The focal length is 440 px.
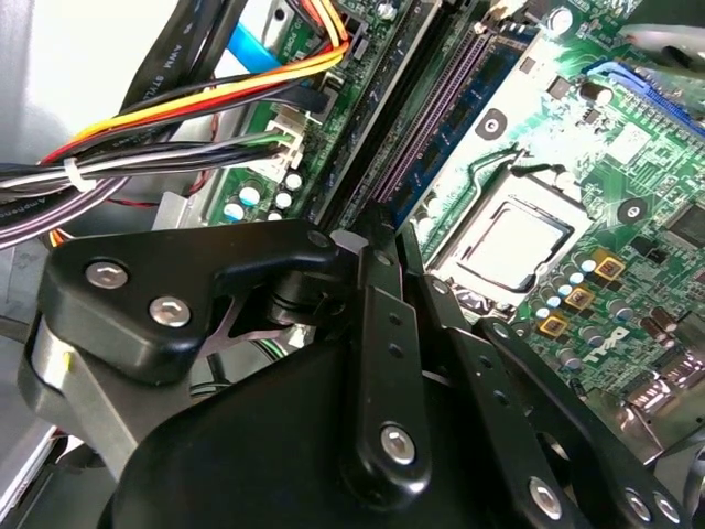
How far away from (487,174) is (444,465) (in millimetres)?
125

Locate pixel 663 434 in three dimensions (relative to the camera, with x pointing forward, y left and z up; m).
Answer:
(0.221, -0.160, -0.089)

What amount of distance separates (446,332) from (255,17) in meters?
0.121

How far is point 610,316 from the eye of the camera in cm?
21.1

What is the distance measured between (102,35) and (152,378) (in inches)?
5.92

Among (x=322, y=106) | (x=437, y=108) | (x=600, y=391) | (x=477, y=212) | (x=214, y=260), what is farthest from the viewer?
(x=600, y=391)

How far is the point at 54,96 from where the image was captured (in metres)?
0.172

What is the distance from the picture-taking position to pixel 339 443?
70 millimetres

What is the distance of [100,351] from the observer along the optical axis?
70 millimetres

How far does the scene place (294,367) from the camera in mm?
82

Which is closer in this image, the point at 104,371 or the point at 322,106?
the point at 104,371

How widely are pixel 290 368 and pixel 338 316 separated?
0.031 metres

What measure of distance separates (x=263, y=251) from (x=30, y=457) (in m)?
0.135

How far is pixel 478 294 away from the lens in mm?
199

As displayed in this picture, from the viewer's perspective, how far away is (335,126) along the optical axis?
16.2cm

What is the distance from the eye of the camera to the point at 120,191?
190 mm

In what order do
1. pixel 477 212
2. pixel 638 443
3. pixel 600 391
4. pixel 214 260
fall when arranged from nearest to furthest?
1. pixel 214 260
2. pixel 477 212
3. pixel 638 443
4. pixel 600 391

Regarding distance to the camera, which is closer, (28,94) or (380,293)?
(380,293)

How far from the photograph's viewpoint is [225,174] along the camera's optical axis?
18.1cm

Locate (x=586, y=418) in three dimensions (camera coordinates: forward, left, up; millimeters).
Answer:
(97, -53, -35)

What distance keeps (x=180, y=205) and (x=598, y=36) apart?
17.0 cm

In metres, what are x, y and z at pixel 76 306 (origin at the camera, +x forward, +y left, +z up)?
(0.068, 0.043, -0.007)

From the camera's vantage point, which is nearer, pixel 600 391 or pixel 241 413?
pixel 241 413
